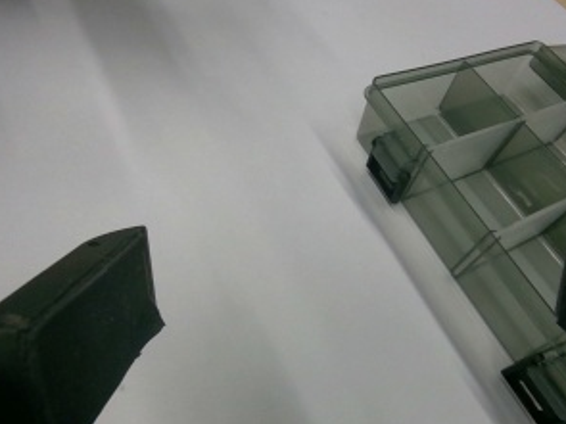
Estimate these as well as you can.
Input: What's nearer the camera in this picture, the spot at pixel column 382, row 91 or the spot at pixel column 160, row 29?
a. the spot at pixel column 160, row 29
b. the spot at pixel column 382, row 91
Output: b.
Input: What distance is there between the spot at pixel column 73, row 131 and the spot at pixel column 444, row 394?
a. 21.5 centimeters
b. 33.8 centimeters
c. 13.8 centimeters
Output: a.
Input: camera to the spot at pixel column 490, row 187 distance pls
a. 62.3 centimeters
b. 22.9 centimeters
c. 37.7 centimeters
d. 102.9 centimeters
Output: b.
Input: Is the spot at pixel column 171, row 104 more than 60 centimeters from where the picture was taken?
a. No
b. Yes
Output: a.
Input: What's the depth of the spot at pixel column 73, row 131 in this frame?
a. 11.8 centimeters
b. 22.1 centimeters
c. 41.5 centimeters
d. 6.3 centimeters
Output: b.
Input: Assess if the spot at pixel column 444, row 394 is at a larger distance from the camera than the spot at pixel column 93, row 110.
a. No
b. Yes
Output: a.
